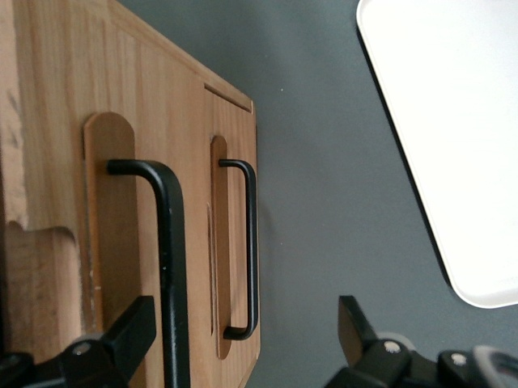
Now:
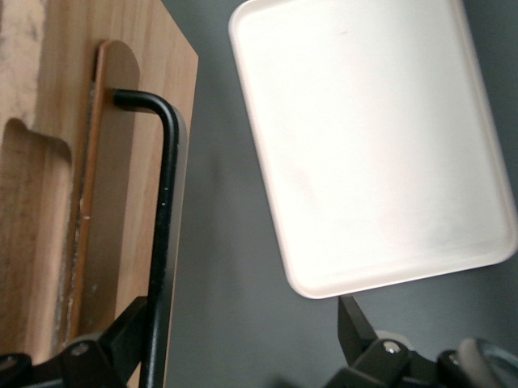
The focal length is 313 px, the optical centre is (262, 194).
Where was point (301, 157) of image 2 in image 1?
[456, 149]
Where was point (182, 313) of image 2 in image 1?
[332, 323]
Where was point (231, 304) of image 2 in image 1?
[385, 312]
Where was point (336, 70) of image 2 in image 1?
[495, 42]
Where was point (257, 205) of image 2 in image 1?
[407, 207]
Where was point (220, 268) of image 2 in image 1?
[370, 276]
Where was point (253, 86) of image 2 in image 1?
[391, 76]
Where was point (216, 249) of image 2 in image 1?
[363, 256]
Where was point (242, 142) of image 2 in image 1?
[383, 141]
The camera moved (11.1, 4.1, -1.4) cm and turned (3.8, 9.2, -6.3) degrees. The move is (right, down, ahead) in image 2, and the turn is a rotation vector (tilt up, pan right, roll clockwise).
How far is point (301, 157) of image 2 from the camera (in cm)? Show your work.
In image 1: (456, 149)
Lens distortion: small
With the camera's turn undone = (456, 149) rotated by (-3.8, -9.2, 6.3) degrees = (394, 190)
Shift in x = 394 - 301 = 93 px
Pixels from centre = 394 - 262 = 132 px
Depth = (focal length * move right - pixels from centre * move ahead) / shift = (313 * 11.1 - 132 * (-1.4)) / 93 = (3474.3 - (-184.8)) / 93 = 3659.1 / 93 = 39.3 cm
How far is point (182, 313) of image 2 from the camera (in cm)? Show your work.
In image 1: (332, 323)
Lens distortion: small
With the camera's turn undone = (332, 323) rotated by (-3.8, -9.2, 6.3) degrees = (266, 350)
Shift in x = 266 - 182 = 84 px
Pixels from centre = 266 - 262 = 4 px
Depth = (focal length * move right - pixels from centre * move ahead) / shift = (313 * 11.1 - 4 * (-1.4)) / 84 = (3474.3 - (-5.6)) / 84 = 3479.9 / 84 = 41.4 cm
